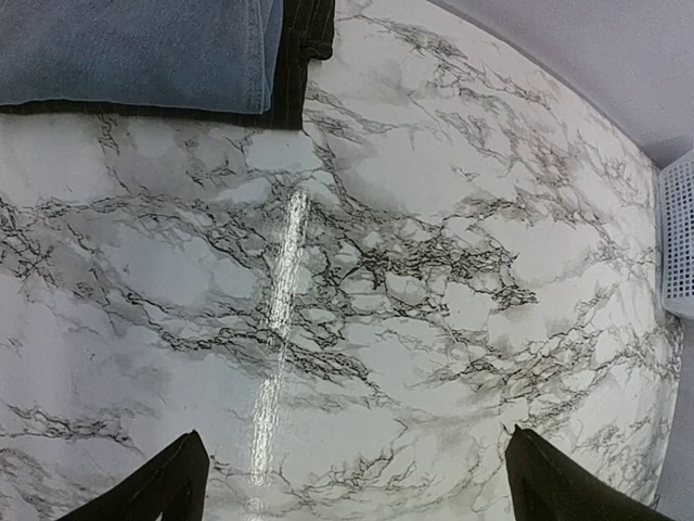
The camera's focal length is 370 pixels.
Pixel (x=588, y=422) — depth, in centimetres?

39 cm

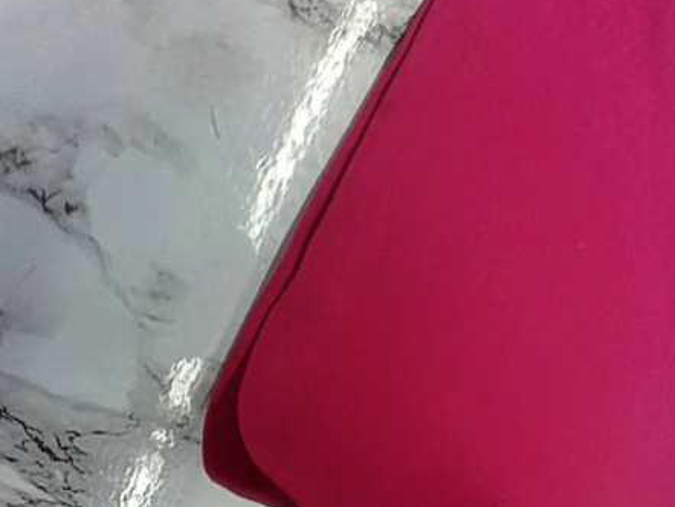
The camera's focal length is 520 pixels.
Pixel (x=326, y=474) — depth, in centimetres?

16 cm

